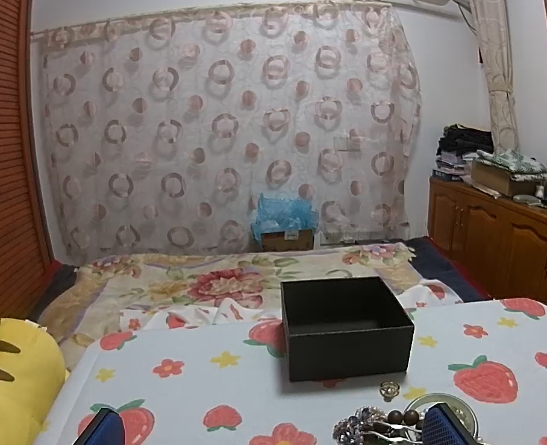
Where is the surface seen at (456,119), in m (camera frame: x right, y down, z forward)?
(1.220, -0.763, 2.257)

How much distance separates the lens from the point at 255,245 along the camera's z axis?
2.321 metres

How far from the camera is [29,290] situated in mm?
1033

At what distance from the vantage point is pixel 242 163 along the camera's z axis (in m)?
2.203

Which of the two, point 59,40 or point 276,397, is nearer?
point 276,397

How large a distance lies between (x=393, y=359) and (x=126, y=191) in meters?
2.076

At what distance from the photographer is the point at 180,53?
1996mm

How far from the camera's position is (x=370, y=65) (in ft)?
6.950

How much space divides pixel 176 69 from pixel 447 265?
69.77 inches

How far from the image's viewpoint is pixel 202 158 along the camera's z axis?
2156 millimetres

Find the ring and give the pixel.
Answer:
(390, 390)

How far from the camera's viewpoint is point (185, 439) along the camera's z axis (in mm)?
275

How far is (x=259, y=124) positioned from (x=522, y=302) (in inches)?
73.99

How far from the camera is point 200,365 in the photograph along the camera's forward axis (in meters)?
0.385

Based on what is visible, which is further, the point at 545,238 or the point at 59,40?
the point at 59,40

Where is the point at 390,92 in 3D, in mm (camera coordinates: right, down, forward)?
(716, -845, 2160)

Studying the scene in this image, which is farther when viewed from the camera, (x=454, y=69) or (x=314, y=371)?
(x=454, y=69)

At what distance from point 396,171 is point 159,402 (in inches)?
86.29
